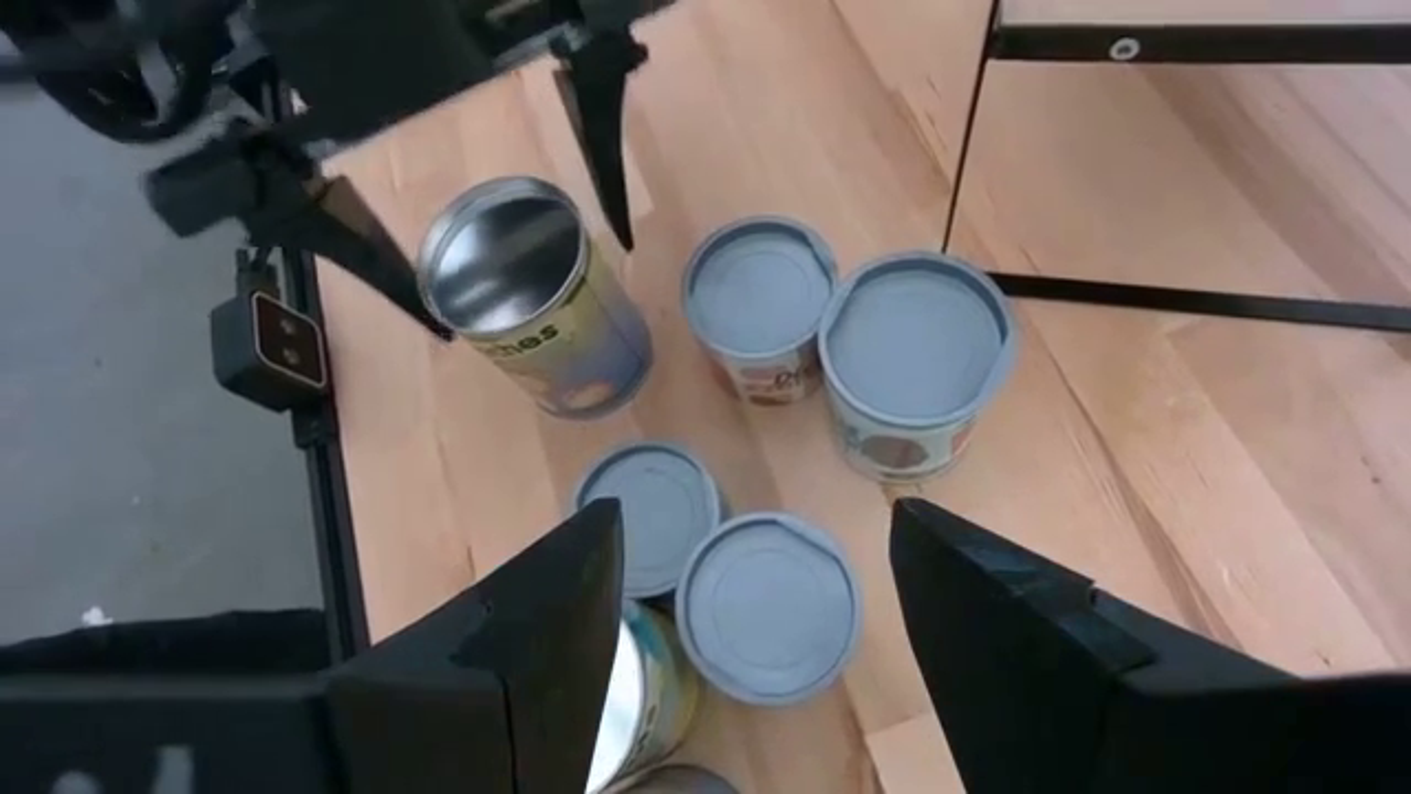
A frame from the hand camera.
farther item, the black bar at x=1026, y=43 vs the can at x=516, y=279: the can
